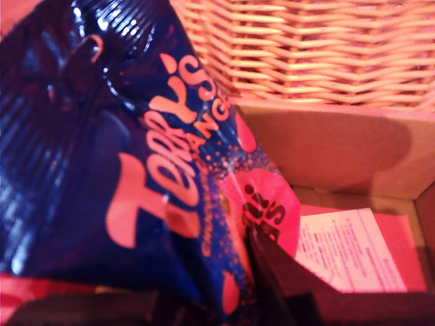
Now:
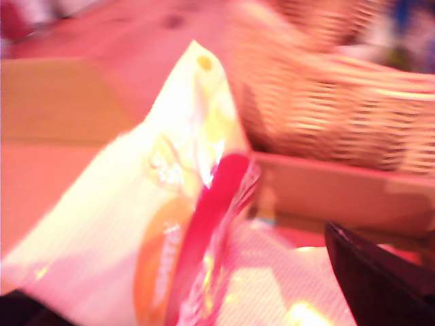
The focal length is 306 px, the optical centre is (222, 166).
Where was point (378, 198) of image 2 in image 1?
[371, 141]
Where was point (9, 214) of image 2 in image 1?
out of view
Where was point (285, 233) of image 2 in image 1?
hidden
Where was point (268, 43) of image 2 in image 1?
out of view
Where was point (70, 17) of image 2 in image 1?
out of view
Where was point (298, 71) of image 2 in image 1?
out of view
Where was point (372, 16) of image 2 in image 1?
out of view
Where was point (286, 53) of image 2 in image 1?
out of view
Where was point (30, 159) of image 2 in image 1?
out of view
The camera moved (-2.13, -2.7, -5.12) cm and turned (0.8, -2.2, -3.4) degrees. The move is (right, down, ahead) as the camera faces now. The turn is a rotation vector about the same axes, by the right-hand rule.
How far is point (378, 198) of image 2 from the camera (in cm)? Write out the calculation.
In image 1: (371, 141)
Lens distortion: small
Without the rotation = (371, 141) rotated by (-0.8, 2.2, 3.4) degrees = (387, 154)
Shift in y = 154 − 198 = -44 px
Pixels from centre = 154 − 166 = -12 px
Depth = (focal length × move down − pixels from centre × move ahead) / shift = (306 × (-2.7) − (-12) × (-5.12)) / (-44) = (-826.2 − 61.44) / (-44) = -887.64 / (-44) = 20.2 cm
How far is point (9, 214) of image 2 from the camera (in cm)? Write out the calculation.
In image 1: out of view, so can't triangulate
Depth by eye ≈ 24.4 cm
